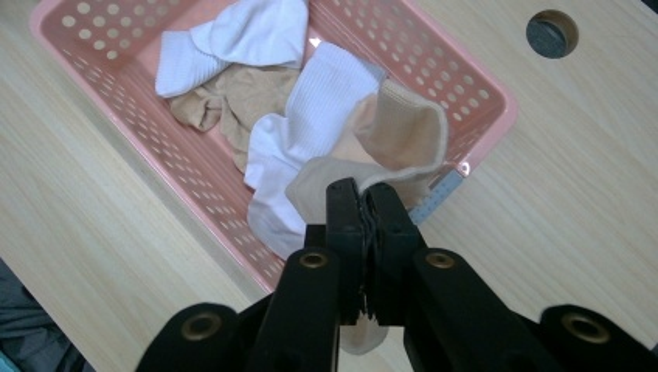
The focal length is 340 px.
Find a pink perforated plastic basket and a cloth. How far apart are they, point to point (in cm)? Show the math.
Pink perforated plastic basket: pixel (100, 34), depth ≈ 28.3 cm
Cloth: pixel (255, 36), depth ≈ 30.5 cm
Gap across the image ≈ 12.7 cm
Depth gap = 30.5 - 28.3 = 2.2 cm
Total distance = √(gap across the image² + depth gap²) = √(12.7² + 2.2²) = 12.9 cm
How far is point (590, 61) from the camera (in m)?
0.32
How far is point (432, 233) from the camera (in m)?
0.30
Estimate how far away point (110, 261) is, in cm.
30.4
